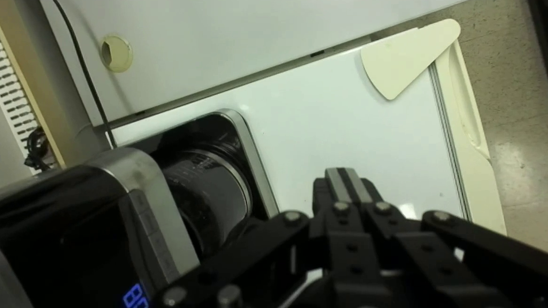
The point at 329,112 appears at a camera distance of 46.7 centimeters.
Checking the point at 535,99 against the point at 236,130, the farther from the camera turns out to be the point at 535,99.
The depth of the point at 8,59 is 59.2 centimeters.
